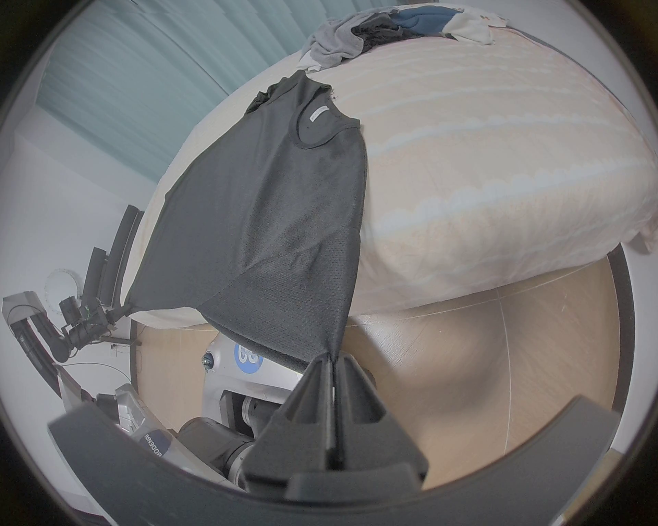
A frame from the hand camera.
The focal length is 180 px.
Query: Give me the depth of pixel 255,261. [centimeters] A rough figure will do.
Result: It's 17 cm away.
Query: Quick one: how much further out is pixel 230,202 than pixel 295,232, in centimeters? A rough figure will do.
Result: About 6 cm.
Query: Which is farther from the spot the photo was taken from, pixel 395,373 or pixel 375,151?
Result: It would be pixel 395,373.
